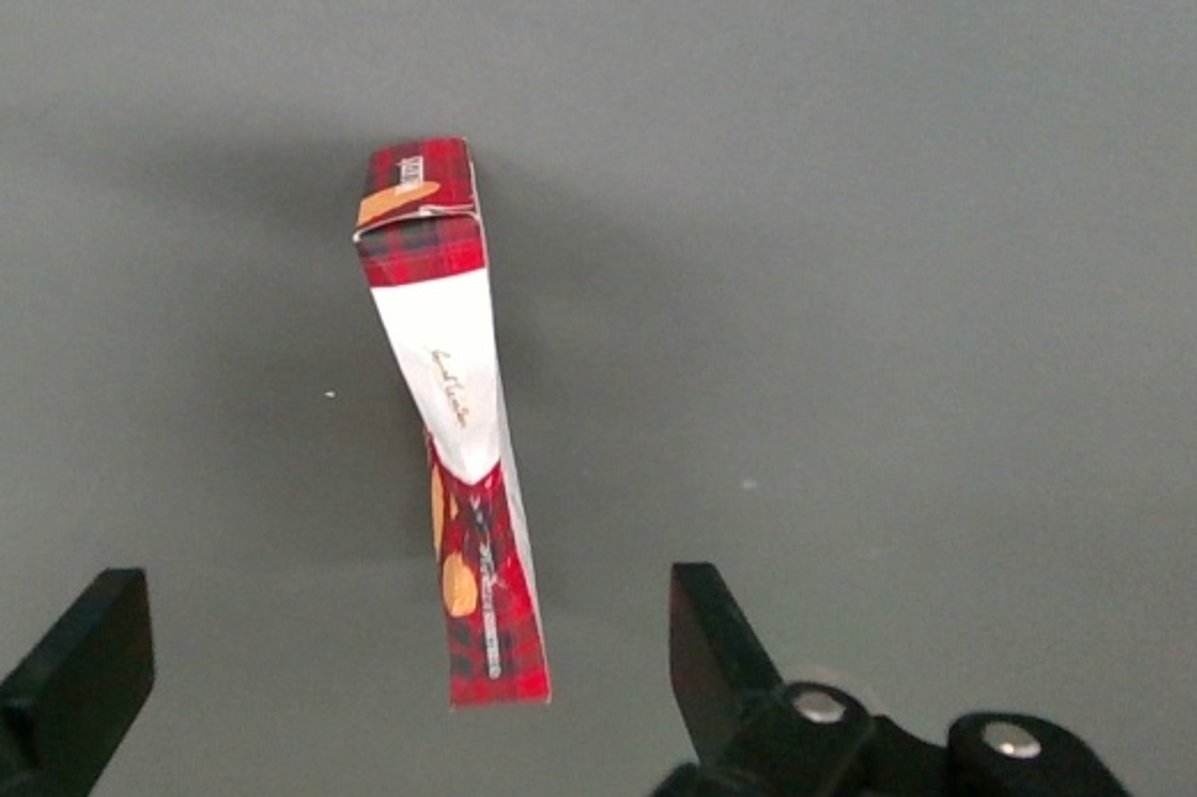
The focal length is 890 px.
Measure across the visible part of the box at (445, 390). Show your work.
True size ≈ 23.0 cm
Edge pixels: (403, 142), (499, 701)
Size in the image = sqrt((499 - 403)^2 + (701 - 142)^2) = 567 px
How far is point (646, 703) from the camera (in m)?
0.504
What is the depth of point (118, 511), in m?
0.451
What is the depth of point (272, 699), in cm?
50.0
